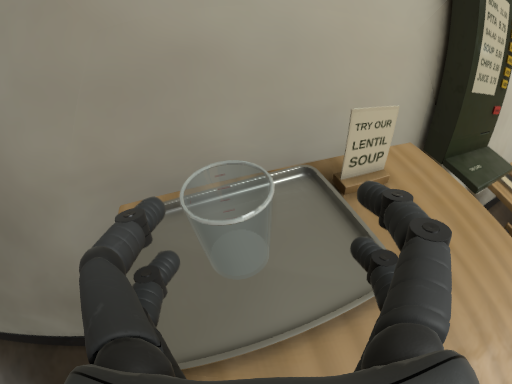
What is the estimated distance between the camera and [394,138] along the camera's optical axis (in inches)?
23.51

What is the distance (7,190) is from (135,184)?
0.37 meters

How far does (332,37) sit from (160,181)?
18.32 inches

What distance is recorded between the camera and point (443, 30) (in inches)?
15.59

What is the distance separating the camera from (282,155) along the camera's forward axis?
53.4 centimetres

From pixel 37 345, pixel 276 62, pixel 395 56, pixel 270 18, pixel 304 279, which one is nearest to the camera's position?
pixel 304 279

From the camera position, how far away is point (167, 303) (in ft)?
0.80

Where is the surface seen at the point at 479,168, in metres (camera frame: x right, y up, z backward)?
(0.710, 0.075, -0.517)

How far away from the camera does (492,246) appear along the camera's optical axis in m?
0.25

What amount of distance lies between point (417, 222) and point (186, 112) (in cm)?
41.8

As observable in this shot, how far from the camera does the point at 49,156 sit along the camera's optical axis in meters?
0.36

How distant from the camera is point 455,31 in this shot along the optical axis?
36.8 cm

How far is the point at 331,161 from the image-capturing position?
441 mm

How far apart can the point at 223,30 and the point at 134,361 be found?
428mm

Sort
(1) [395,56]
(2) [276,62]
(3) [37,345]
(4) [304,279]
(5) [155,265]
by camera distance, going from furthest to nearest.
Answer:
1. (3) [37,345]
2. (1) [395,56]
3. (2) [276,62]
4. (4) [304,279]
5. (5) [155,265]

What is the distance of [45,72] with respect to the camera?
0.874ft

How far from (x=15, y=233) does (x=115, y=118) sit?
1.677 ft

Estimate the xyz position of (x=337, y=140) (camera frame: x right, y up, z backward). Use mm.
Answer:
(199, 126, -548)

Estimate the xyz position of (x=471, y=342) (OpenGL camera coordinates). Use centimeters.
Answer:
(25.7, -18.0, -15.8)

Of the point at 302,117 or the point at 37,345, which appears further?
the point at 37,345

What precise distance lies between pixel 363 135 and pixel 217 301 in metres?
0.30

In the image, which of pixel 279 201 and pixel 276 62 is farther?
pixel 276 62

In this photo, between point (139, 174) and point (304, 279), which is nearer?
point (304, 279)
